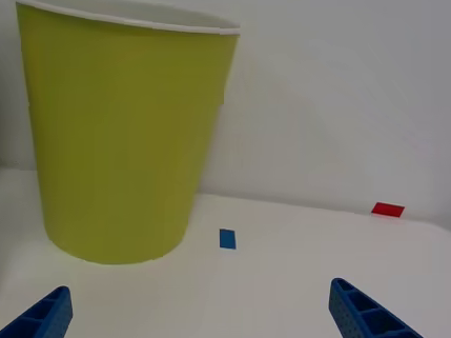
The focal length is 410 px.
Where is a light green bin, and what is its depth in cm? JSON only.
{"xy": [125, 142], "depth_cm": 34.3}
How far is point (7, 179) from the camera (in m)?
0.525
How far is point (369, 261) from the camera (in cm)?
48.3
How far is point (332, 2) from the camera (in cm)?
46.9
